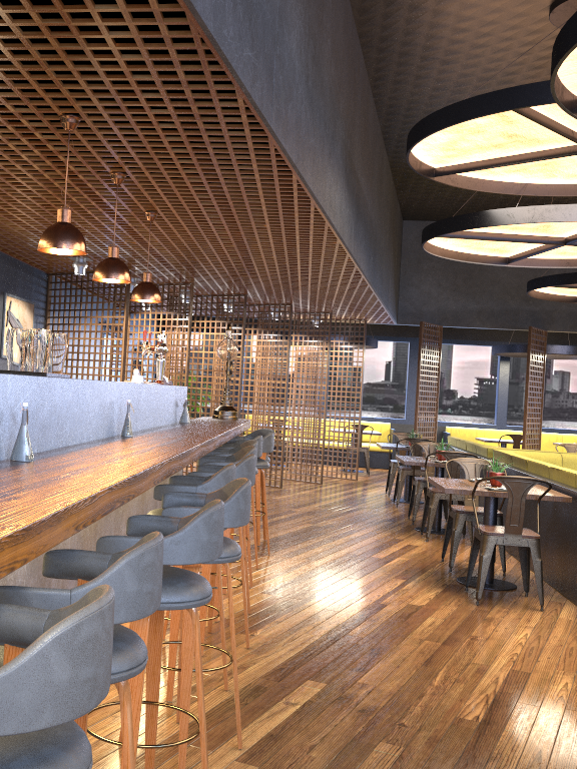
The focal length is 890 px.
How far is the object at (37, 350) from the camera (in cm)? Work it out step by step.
Endpoints: (39, 328), (38, 372)
Physical span ≈ 19.2 cm
Span in the image = √((39 - 38)² + (372 - 328)²) = 44 px
Depth = focal length · physical span / span in the image = 890 · 19.2 / 44 = 388.4 cm
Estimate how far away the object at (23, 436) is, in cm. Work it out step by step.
Endpoints: (23, 403), (22, 462)
Physical span ≈ 20.7 cm
Span in the image = √((23 - 22)² + (462 - 403)²) = 59 px
Depth = focal length · physical span / span in the image = 890 · 20.7 / 59 = 312.3 cm
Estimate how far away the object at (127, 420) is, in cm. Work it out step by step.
Endpoints: (127, 400), (126, 438)
Physical span ≈ 21.2 cm
Span in the image = √((127 - 126)² + (438 - 400)²) = 38 px
Depth = focal length · physical span / span in the image = 890 · 21.2 / 38 = 496.5 cm
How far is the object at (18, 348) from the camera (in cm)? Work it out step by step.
Endpoints: (19, 328), (14, 369)
Physical span ≈ 18.4 cm
Span in the image = √((19 - 14)² + (369 - 328)²) = 41 px
Depth = focal length · physical span / span in the image = 890 · 18.4 / 41 = 399.4 cm
